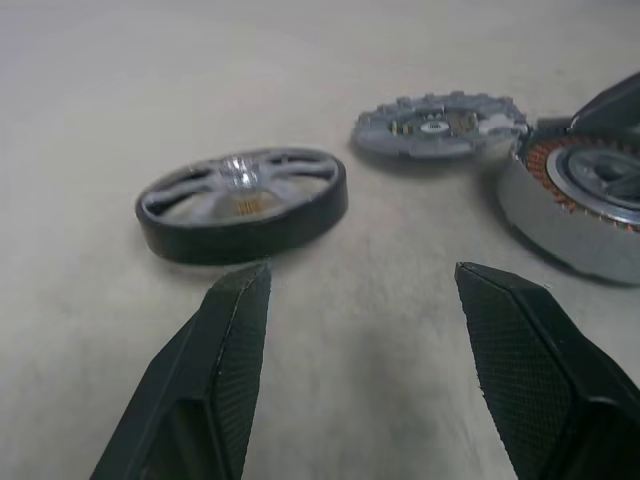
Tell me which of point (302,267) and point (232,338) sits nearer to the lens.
Point (232,338)

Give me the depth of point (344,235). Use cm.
17.9 centimeters

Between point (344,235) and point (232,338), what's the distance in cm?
11.4 centimeters

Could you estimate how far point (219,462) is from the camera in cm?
6.5 centimeters

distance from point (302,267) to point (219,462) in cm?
10.4 centimeters

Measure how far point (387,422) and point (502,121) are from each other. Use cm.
16.3 centimeters

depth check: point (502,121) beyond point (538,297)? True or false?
True

